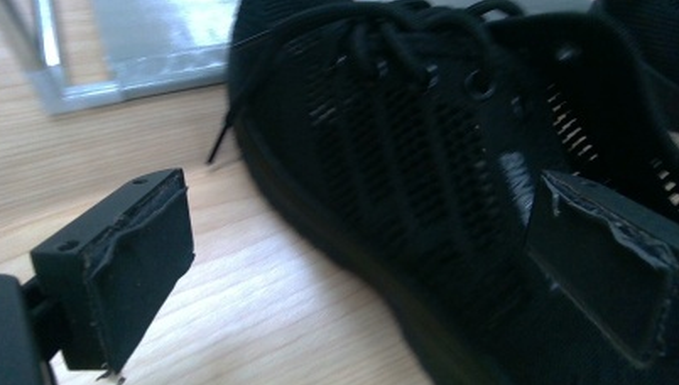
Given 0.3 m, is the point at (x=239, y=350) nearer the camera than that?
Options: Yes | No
Yes
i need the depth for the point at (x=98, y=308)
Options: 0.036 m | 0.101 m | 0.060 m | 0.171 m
0.060 m
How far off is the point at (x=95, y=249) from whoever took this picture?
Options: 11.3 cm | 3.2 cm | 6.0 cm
6.0 cm
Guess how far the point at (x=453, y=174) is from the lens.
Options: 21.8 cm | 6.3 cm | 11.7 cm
11.7 cm
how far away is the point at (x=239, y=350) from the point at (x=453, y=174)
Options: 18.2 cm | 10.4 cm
10.4 cm
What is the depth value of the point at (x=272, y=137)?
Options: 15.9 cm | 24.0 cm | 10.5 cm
15.9 cm
